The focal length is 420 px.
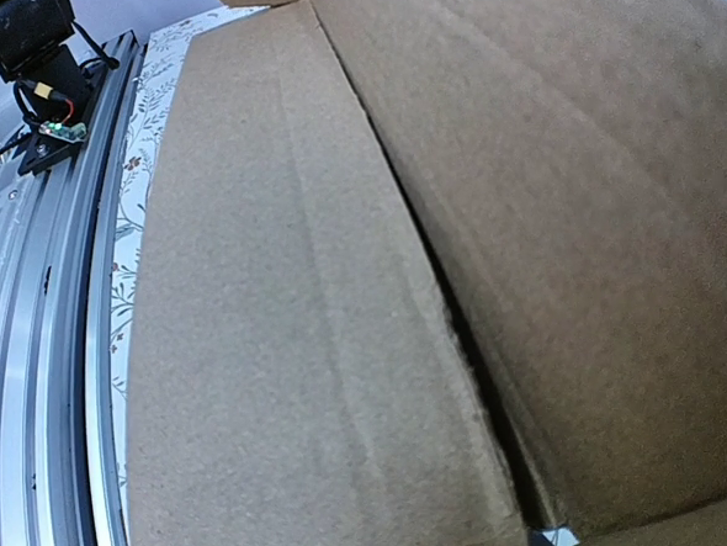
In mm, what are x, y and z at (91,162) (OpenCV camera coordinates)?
(-213, -88, 275)

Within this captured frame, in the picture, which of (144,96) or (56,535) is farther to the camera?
(144,96)

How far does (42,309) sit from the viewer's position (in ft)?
0.647

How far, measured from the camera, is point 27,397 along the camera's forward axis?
164 millimetres

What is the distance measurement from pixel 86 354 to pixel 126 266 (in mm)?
53

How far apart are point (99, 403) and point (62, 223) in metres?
0.144

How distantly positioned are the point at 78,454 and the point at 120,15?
0.577 m

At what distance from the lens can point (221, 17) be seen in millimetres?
419

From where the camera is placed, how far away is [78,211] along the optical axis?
0.798ft

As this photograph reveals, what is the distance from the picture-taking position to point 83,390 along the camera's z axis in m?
0.180

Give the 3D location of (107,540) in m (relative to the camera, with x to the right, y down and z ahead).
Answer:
(-0.111, 0.117, 0.134)

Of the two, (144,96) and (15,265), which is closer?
(15,265)

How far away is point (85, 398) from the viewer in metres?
0.177

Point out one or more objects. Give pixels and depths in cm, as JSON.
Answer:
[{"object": "metal rail", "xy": [36, 353], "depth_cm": 18.0}]

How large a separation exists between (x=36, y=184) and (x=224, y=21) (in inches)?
11.08

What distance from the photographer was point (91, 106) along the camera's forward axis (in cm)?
32.3

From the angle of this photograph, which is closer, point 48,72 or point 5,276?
point 5,276

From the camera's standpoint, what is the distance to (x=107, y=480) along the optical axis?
0.147 metres
